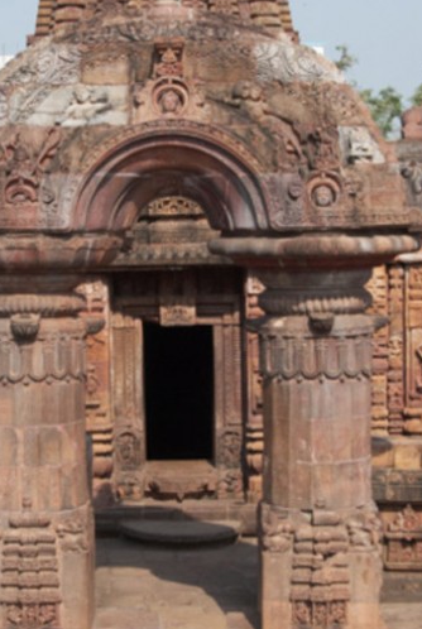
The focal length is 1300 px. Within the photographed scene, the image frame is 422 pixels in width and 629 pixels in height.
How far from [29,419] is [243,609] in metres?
1.96

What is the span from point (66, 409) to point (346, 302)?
189 centimetres

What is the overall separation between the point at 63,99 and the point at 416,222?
230 centimetres

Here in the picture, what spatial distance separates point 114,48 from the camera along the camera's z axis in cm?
808

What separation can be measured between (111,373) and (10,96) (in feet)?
17.9

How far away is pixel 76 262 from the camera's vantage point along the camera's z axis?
8036mm

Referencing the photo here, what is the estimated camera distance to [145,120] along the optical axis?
793cm

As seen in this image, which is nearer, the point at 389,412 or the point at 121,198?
the point at 121,198

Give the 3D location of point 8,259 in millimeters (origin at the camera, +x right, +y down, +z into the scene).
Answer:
(-1238, -336, 7902)

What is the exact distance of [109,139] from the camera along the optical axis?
312 inches

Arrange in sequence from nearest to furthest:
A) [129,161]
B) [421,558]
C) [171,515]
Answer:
[129,161], [421,558], [171,515]

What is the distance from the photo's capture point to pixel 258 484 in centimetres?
1287

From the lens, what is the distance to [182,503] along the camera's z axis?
42.2ft

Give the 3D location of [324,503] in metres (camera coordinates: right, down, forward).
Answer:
(0.70, 1.17, 8.14)

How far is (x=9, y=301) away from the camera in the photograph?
26.5 ft

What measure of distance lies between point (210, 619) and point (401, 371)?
6.06 m

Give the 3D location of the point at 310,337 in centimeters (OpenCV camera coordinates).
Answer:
(62, 14, 811)

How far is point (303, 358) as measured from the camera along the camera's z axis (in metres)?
8.11

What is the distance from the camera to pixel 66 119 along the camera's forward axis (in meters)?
8.00

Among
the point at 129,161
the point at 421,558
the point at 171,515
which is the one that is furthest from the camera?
the point at 171,515

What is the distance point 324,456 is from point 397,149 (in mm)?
7038
